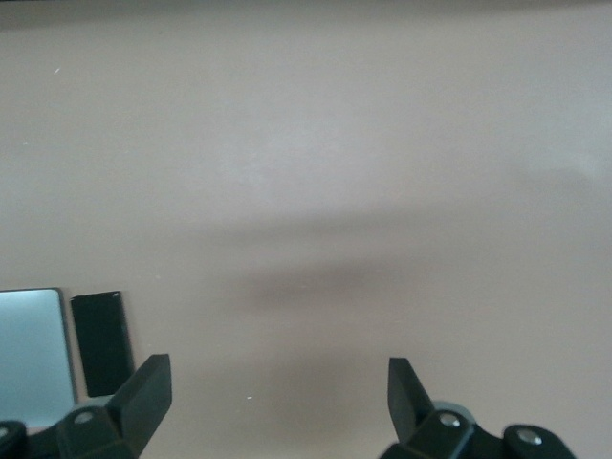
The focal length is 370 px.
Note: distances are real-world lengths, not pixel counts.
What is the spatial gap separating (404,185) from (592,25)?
352 mm

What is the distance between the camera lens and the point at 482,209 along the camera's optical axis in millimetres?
553

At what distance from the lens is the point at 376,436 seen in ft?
1.94

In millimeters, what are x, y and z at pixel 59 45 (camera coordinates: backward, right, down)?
(-503, -341, -255)

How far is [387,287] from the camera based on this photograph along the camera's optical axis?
56.2cm

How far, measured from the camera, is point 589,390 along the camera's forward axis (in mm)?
595

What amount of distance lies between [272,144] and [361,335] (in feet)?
1.04

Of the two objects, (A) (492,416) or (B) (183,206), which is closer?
(B) (183,206)

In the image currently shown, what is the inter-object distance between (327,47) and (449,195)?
10.91 inches

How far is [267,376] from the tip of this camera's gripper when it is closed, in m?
0.44

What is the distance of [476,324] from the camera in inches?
22.62

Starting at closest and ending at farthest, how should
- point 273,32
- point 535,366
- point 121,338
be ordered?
point 273,32
point 121,338
point 535,366

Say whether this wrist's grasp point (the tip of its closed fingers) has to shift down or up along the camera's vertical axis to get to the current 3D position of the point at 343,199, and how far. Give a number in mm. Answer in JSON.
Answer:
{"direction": "up", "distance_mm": 106}

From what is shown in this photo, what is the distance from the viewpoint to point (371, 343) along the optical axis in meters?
0.57

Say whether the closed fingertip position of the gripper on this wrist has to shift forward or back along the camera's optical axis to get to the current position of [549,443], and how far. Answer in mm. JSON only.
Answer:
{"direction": "back", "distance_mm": 71}

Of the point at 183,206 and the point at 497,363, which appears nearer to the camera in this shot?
the point at 183,206

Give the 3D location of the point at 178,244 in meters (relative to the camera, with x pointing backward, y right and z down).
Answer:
(-0.542, -0.191, 0.020)

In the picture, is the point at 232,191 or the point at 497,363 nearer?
the point at 232,191

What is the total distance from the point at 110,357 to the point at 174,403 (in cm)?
12.0

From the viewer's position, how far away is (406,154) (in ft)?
1.77

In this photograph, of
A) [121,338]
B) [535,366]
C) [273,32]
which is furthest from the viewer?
[535,366]

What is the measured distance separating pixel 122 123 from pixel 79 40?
0.404 feet

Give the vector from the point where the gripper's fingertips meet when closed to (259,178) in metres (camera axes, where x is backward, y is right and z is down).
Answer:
(-0.371, -0.060, -0.136)

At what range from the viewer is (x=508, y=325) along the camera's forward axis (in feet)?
1.89

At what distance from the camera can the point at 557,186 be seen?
0.55 m

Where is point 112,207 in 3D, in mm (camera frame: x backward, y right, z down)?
(-532, -284, -35)

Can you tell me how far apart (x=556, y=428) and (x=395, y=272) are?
1.253 feet
